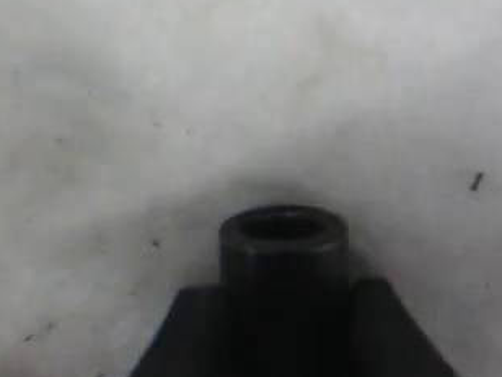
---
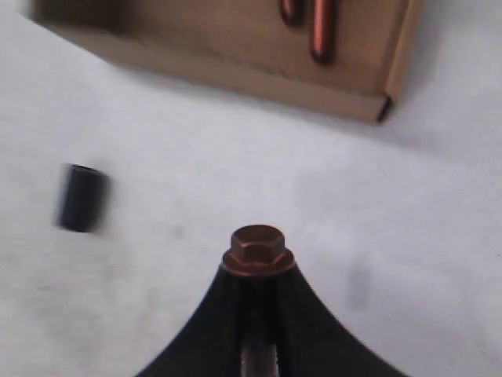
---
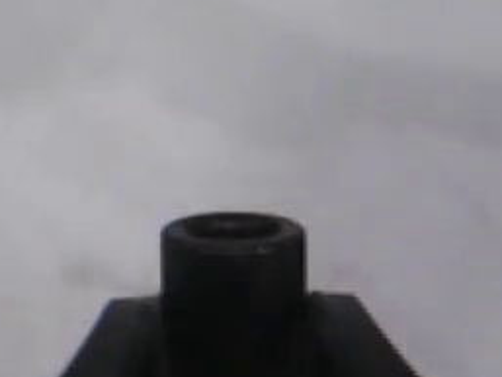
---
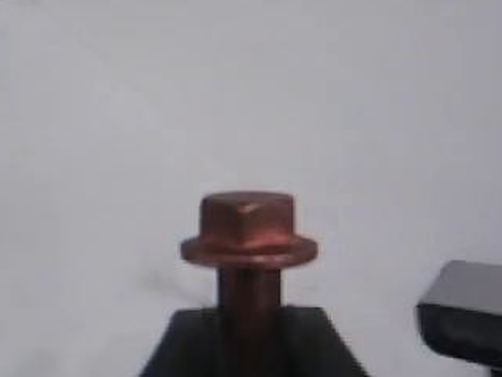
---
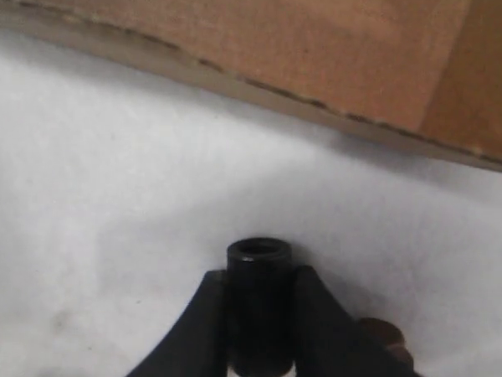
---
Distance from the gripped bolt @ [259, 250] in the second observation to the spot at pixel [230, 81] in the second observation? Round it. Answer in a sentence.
The actual distance between the spot at pixel [230, 81] in the second observation and the gripped bolt @ [259, 250] in the second observation is close to 6 inches.
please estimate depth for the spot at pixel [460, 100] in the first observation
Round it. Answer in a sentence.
The spot at pixel [460, 100] in the first observation is at a depth of 4 inches.
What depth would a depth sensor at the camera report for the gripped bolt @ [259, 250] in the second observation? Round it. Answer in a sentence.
Seen from the camera, the gripped bolt @ [259, 250] in the second observation lies at a depth of 4 inches.
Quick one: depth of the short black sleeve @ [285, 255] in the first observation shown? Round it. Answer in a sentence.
Seen from the camera, the short black sleeve @ [285, 255] in the first observation shown lies at a depth of 4 inches.
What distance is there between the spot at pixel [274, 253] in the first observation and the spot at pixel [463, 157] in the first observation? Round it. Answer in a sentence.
The distance separating the spot at pixel [274, 253] in the first observation and the spot at pixel [463, 157] in the first observation is roughly 1 inch.
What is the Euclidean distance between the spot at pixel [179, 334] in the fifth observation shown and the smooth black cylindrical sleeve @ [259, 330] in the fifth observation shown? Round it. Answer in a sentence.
The straight-line distance between the spot at pixel [179, 334] in the fifth observation shown and the smooth black cylindrical sleeve @ [259, 330] in the fifth observation shown is 1 inch.
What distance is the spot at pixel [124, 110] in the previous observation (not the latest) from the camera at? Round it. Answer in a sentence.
From where the picture was taken, the spot at pixel [124, 110] in the previous observation (not the latest) is about 28 inches away.
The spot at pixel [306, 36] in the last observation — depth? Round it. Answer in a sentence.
Seen from the camera, the spot at pixel [306, 36] in the last observation lies at a depth of 4 inches.
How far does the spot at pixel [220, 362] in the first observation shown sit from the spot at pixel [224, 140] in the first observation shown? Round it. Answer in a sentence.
The distance separating the spot at pixel [224, 140] in the first observation shown and the spot at pixel [220, 362] in the first observation shown is roughly 1 inch.
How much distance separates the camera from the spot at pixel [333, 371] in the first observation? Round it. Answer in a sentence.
Relative to the camera, the spot at pixel [333, 371] in the first observation sits at a depth of 4 inches.
